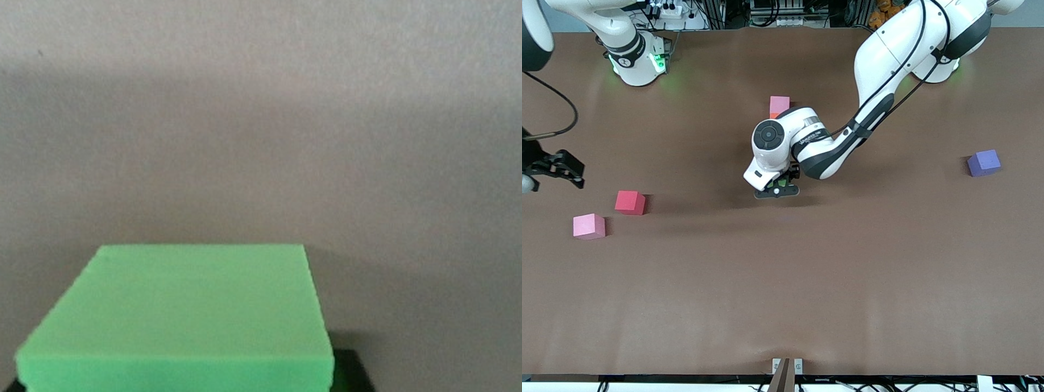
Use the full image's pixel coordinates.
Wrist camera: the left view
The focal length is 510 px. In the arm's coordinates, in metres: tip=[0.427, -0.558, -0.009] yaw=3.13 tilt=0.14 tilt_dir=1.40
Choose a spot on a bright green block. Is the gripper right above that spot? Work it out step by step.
Bright green block: at (182, 306)
Going straight down, the gripper lands at: (199, 380)
Gap right in the picture ~ 0.001 m
Gap up in the picture ~ 0.046 m
Picture right, in the arm's axes = (cos(yaw), sin(yaw)) = (cos(3.13), sin(3.13)) = (-1.000, 0.012)
Picture up, in the arm's axes = (-sin(yaw), cos(yaw)) = (-0.012, -1.000)
Move = gap right * picture right + gap up * picture up = 0.001 * (-1.000, 0.012) + 0.046 * (-0.012, -1.000) = (-0.002, -0.046) m
Target = tip + move = (0.427, -0.558) + (-0.002, -0.046) = (0.425, -0.604) m
Length of the move = sqrt((-0.002)**2 + (-0.046)**2) = 0.046 m
Lined up (within 0.02 m)? 0.046 >= 0.02, so no
